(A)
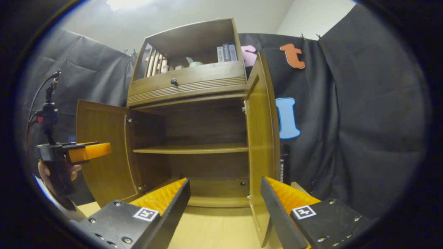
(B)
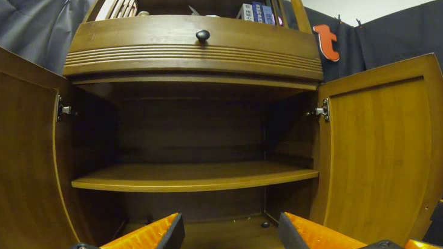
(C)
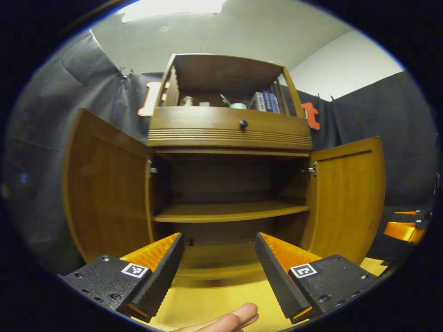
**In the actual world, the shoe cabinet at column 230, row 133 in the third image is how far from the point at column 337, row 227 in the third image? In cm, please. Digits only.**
47.3

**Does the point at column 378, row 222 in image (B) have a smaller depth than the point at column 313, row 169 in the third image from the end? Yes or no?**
yes

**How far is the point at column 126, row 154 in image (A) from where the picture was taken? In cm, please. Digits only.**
49.7

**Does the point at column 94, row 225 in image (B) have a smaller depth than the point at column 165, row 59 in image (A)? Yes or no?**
yes

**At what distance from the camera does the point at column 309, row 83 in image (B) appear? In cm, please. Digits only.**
38.2

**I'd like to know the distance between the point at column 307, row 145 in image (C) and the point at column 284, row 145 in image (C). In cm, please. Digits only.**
10.3

